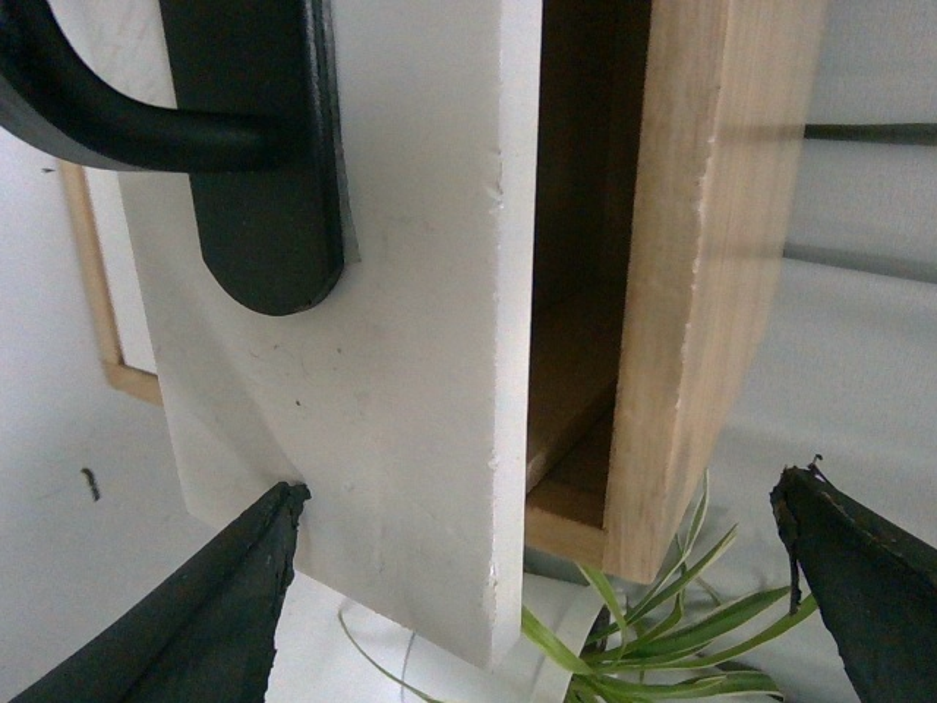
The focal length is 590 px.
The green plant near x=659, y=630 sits 42.8 centimetres from the gripper's fingertips.
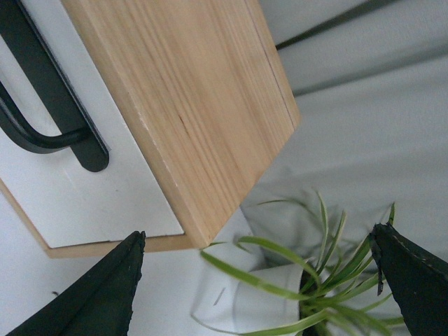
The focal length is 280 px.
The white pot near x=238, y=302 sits 43.2 centimetres from the gripper's fingertips.
